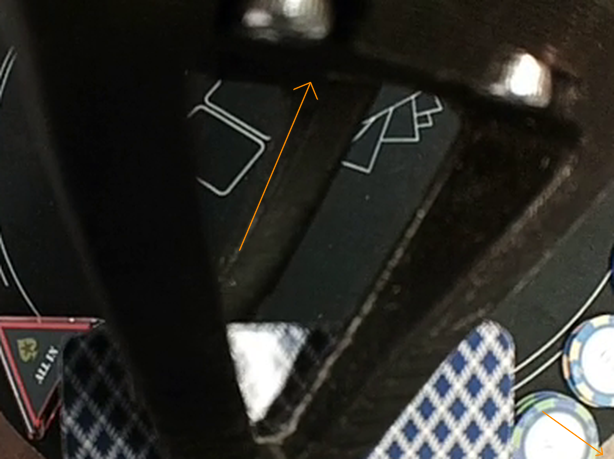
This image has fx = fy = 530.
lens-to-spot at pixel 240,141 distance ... 25.7 centimeters
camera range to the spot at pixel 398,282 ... 5.8 centimeters
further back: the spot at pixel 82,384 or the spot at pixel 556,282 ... the spot at pixel 556,282
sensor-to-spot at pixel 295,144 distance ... 9.6 centimeters
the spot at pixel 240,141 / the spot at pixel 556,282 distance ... 16.3 centimeters
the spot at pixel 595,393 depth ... 19.3 centimeters
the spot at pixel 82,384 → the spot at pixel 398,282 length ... 4.2 centimeters
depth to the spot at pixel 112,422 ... 6.1 centimeters
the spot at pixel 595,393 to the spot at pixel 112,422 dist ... 20.3 centimeters
